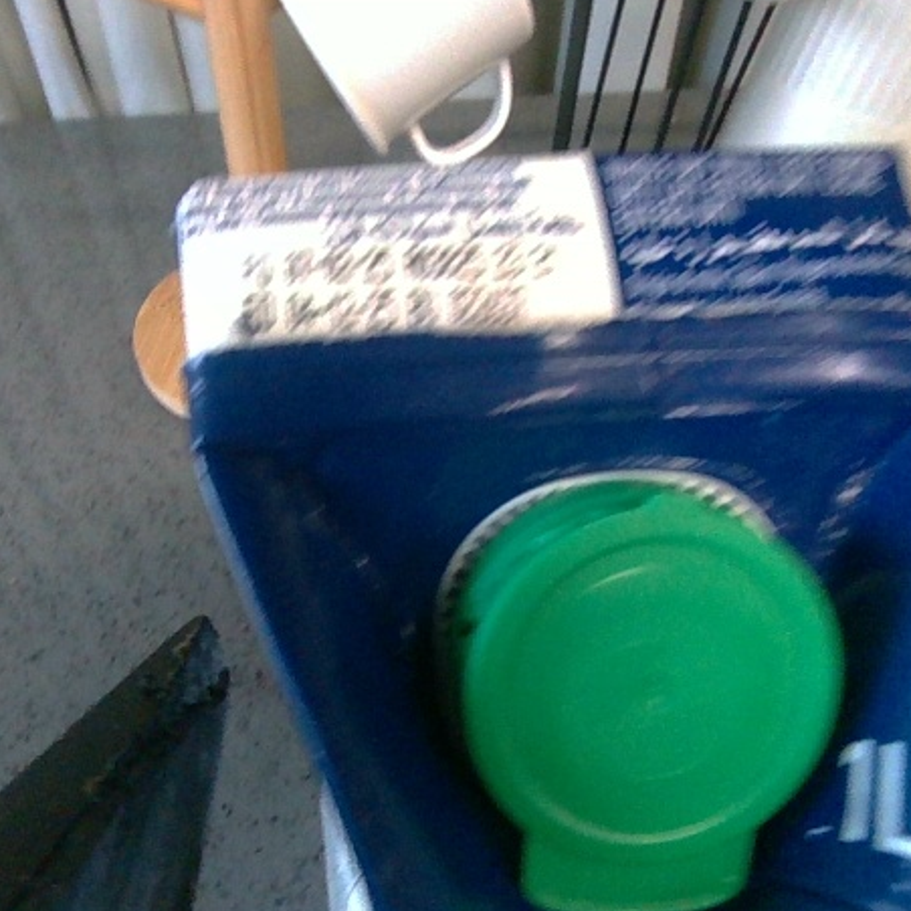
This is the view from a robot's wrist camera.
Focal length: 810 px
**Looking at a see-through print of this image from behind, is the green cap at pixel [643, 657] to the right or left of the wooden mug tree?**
left

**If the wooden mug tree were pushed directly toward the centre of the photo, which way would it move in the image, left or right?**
right

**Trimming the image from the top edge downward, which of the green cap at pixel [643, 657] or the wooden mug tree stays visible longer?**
the green cap

